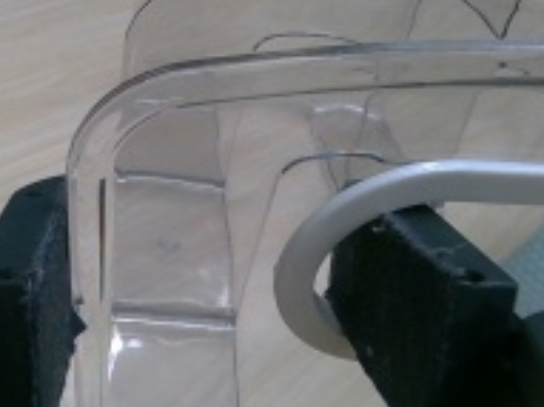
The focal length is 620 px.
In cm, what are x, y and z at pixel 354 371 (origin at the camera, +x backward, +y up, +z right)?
(-22.3, -5.8, 2.7)

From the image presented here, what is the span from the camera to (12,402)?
0.072 meters

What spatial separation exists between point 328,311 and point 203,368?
120 mm

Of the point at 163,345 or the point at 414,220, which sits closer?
the point at 414,220

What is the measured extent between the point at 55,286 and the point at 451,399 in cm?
5.2

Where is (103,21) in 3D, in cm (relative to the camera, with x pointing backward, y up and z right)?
(-41.4, 12.7, -11.7)

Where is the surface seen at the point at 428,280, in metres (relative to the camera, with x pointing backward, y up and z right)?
(-0.079, -0.009, 0.018)

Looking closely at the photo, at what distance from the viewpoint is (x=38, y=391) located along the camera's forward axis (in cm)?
7.2

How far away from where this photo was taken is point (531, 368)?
0.235 ft

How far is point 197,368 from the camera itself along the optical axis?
0.211 metres

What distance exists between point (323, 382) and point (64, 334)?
0.146 meters

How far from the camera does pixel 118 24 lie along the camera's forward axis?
0.415 metres

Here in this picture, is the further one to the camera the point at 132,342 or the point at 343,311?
the point at 132,342

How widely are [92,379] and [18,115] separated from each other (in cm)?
17.4

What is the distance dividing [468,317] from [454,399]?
0.037 feet

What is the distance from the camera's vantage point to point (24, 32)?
38.6cm

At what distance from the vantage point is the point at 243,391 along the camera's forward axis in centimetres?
20.8

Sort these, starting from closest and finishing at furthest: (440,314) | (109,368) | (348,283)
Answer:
1. (440,314)
2. (348,283)
3. (109,368)

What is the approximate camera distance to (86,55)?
373 mm

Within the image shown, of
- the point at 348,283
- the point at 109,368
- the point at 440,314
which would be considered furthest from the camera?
the point at 109,368

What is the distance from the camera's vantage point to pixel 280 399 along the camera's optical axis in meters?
0.209

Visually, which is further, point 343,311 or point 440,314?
point 343,311
